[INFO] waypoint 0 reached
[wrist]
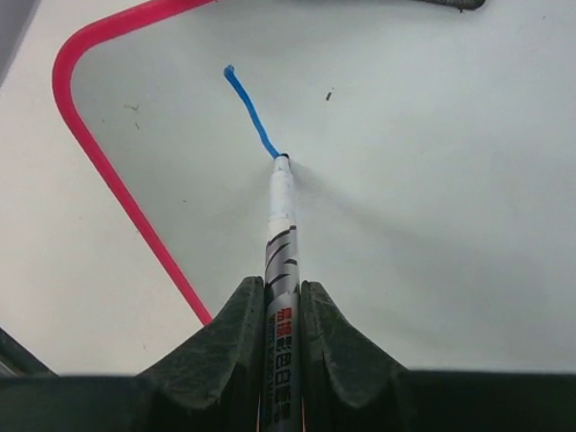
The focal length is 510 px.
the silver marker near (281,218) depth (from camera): 0.153 m
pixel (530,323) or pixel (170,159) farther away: Pixel (530,323)
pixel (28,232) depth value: 0.454 m
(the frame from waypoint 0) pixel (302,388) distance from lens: 0.098 m
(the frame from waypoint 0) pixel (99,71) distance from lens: 0.162 m
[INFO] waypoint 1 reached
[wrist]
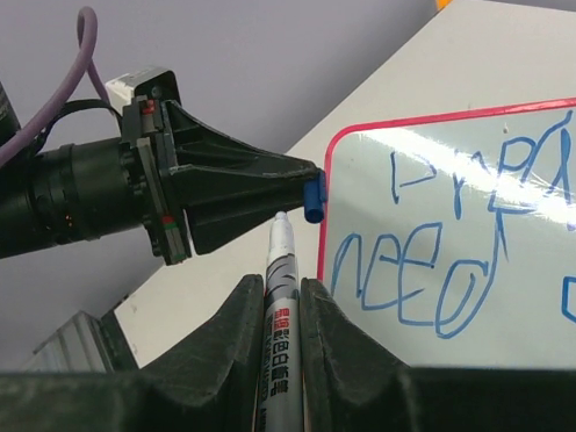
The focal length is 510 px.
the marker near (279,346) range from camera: 0.111 m
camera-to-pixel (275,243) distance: 0.167 m
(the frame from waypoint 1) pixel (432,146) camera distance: 0.368 m
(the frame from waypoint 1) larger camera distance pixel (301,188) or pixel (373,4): Pixel (373,4)
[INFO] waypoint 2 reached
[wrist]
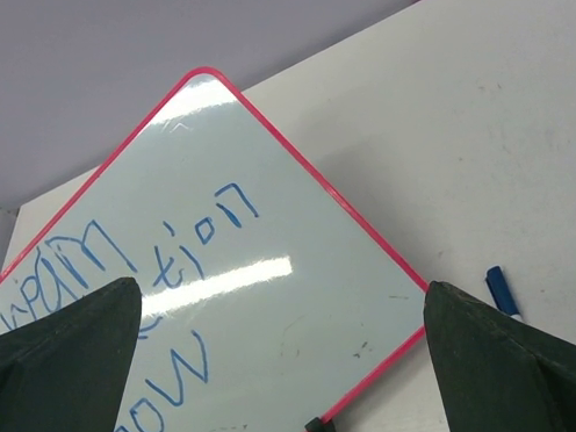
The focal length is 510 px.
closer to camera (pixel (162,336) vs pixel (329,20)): Pixel (162,336)
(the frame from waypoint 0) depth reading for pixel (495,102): 0.164 m
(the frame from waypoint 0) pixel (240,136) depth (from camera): 0.175 m
